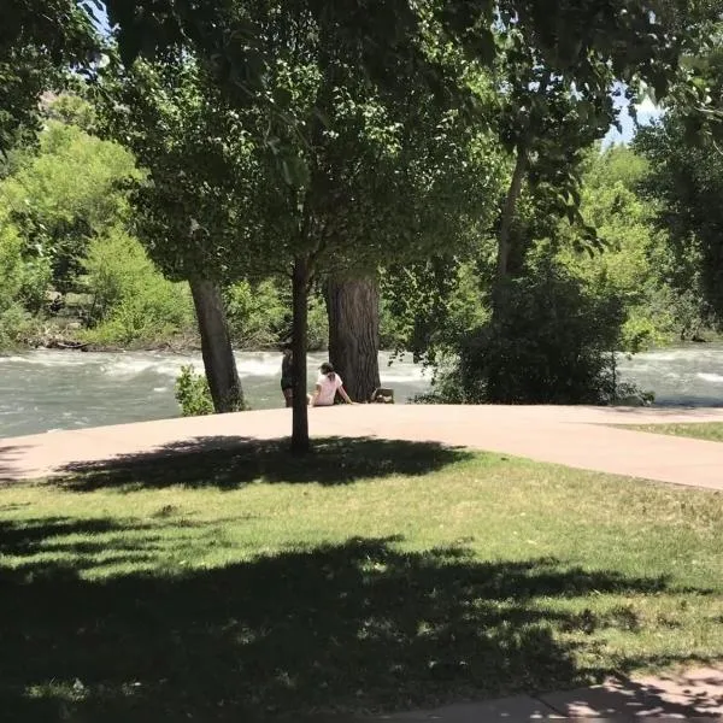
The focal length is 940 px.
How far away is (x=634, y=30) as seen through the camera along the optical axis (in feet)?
13.5

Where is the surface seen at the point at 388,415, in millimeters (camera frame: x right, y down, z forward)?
(406, 803, 14086)

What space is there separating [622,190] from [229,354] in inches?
1164

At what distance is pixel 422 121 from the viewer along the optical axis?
9219mm

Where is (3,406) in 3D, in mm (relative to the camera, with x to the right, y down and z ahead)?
(-8543, 1077, 22406)

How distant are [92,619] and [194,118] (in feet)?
19.9

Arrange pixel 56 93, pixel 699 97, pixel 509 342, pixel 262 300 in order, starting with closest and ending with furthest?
pixel 699 97 < pixel 56 93 < pixel 509 342 < pixel 262 300

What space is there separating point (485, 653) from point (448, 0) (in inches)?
133

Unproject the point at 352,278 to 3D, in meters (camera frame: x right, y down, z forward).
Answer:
(-0.11, -0.98, 11.14)

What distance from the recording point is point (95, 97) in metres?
10.5

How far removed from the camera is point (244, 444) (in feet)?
40.1

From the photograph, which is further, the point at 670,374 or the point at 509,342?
the point at 670,374

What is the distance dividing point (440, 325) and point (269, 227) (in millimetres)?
8922

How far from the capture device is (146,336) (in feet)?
132

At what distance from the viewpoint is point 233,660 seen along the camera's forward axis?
157 inches

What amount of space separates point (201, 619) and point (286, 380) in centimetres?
1128

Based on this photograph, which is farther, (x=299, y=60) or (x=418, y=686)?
(x=299, y=60)

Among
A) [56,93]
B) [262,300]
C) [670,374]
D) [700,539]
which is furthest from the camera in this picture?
[262,300]

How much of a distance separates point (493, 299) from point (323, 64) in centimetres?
908

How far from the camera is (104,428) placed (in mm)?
14672

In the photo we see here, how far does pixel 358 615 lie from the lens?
470 centimetres

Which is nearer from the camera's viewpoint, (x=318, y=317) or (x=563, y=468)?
(x=563, y=468)

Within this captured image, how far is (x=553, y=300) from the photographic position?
55.2ft
